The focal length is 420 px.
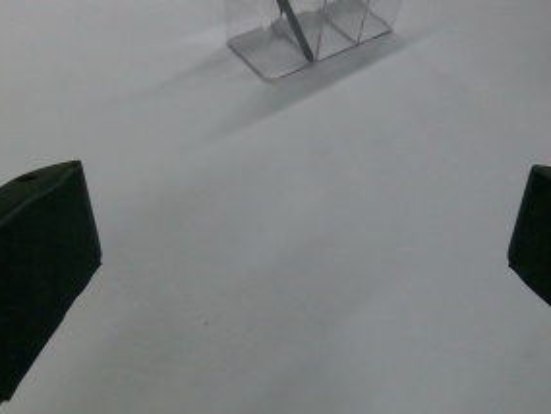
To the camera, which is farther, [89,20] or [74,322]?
[89,20]

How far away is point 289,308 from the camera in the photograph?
0.668ft

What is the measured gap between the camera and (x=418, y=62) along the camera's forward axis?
0.321 meters

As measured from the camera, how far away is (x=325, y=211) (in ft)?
0.780

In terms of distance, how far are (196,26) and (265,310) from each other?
24.0 cm

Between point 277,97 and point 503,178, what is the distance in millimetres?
155

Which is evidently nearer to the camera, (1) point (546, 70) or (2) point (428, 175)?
(2) point (428, 175)

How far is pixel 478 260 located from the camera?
22.4 centimetres

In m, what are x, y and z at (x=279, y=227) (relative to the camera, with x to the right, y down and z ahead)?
(0.002, 0.011, 0.231)

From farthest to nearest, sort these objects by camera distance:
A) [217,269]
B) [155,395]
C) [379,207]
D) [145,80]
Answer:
[145,80] → [379,207] → [217,269] → [155,395]

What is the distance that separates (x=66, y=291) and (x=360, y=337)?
0.150 meters

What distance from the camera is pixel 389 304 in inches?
8.16

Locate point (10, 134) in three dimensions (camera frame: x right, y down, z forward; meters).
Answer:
(-0.162, -0.044, 0.259)

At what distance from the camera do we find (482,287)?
0.215m

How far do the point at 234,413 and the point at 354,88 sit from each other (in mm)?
225

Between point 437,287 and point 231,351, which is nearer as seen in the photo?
point 231,351

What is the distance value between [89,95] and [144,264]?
0.448 feet

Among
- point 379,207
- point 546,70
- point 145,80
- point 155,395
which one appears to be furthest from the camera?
point 546,70

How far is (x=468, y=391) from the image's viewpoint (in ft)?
0.607

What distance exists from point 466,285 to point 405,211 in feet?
0.170

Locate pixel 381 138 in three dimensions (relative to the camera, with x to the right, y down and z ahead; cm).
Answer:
(6.9, -4.5, 27.3)

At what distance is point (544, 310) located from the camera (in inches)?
8.22

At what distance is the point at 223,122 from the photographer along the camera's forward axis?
274 mm
